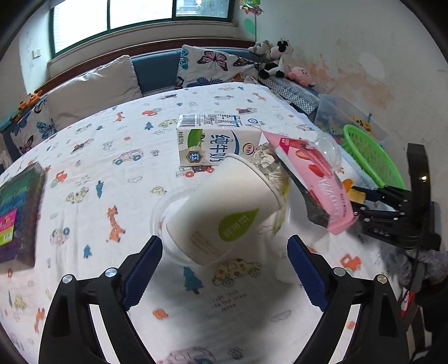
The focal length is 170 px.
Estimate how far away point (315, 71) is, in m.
0.894
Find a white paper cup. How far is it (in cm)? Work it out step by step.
Pixel: (237, 197)
Edges: (183, 252), (261, 173)
Size in the image = √((261 − 183)² + (252 − 173)²) = 111 px
Real size ≈ 8.3 cm
Depth = focal length × real size ÷ size in the image = 170 × 8.3 ÷ 111 = 12.7 cm
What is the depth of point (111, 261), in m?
0.151
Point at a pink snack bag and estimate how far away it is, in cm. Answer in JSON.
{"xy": [299, 154], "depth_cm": 15.0}
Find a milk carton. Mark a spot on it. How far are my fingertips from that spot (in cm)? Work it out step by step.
Where the fingertips would meet: at (223, 235), depth ≈ 13.1 cm
Milk carton: at (206, 138), depth ≈ 20.5 cm
Forward = object depth − fingertip depth = 20.5 − 13.1 = 7.4 cm
Right of the fingertips ≈ -2.1 cm
Down from the fingertips ≈ -9.9 cm
Straight-line distance = √(forward² + right² + down²) = √(7.4² + (-2.1)² + (-9.9)²) = 12.5 cm
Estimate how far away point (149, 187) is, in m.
0.214
